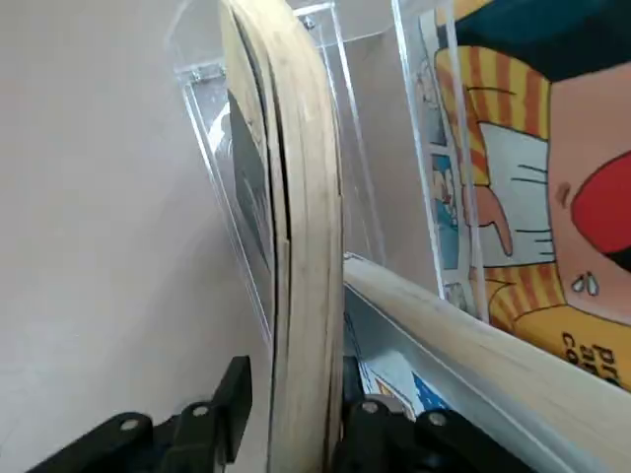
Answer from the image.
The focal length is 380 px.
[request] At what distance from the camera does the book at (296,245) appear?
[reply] Looks like 9.8 centimetres.
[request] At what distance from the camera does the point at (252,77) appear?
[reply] Looks like 10.1 centimetres.
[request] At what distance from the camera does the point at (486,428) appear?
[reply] Looks like 10.6 centimetres.
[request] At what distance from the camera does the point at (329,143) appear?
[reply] Looks like 9.8 centimetres.
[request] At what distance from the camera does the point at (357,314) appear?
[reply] Looks like 19.7 centimetres.
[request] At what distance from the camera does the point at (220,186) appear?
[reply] Looks like 30.4 centimetres.
